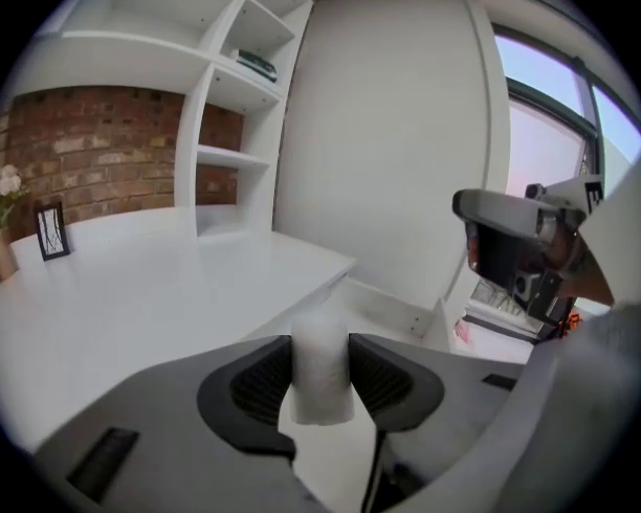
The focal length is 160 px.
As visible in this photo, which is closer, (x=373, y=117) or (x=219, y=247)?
(x=219, y=247)

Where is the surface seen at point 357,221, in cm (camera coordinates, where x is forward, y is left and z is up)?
(74.7, -18.1, 17.1)

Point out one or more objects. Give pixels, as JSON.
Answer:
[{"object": "desk", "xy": [141, 291]}]

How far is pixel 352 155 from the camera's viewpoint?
677 millimetres

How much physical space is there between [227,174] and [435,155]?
0.947 m

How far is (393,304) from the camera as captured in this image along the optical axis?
14.21 inches

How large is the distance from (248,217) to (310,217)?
355mm

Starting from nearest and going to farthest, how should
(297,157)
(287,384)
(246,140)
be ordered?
1. (287,384)
2. (246,140)
3. (297,157)

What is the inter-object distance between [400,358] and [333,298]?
380mm

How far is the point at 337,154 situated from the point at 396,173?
1.016ft

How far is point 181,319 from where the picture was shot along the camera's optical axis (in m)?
0.157

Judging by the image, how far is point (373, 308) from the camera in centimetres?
38.8

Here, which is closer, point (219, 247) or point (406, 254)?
point (219, 247)

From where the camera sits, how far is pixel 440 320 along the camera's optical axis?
0.871 feet

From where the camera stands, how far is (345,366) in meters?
0.098

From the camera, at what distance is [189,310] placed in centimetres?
17.4

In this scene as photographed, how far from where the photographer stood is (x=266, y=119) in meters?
0.475

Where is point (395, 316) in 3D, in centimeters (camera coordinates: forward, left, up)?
(36.0, -18.7, -15.1)
